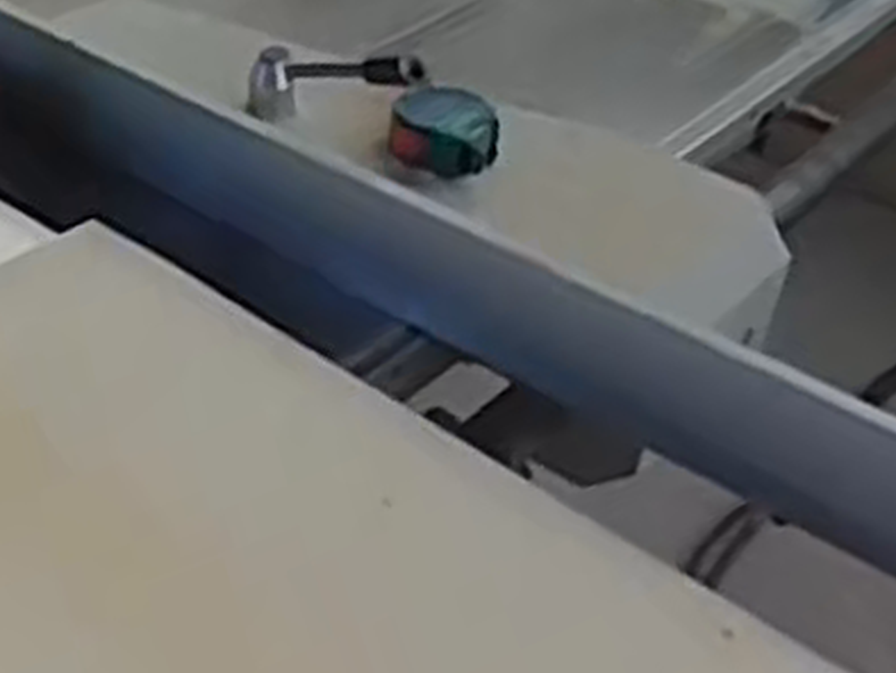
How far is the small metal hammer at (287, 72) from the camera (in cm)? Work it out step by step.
Edge pixels: (250, 67), (428, 80)
Real size across the view ≈ 11.1 cm
Apparent size = √((428 − 250)² + (80 − 67)²) = 178 px
Focal length ≈ 1550 px
Distance from the camera = focal length × real size / apparent size = 1550 × 11.1 / 178 = 96.7 cm
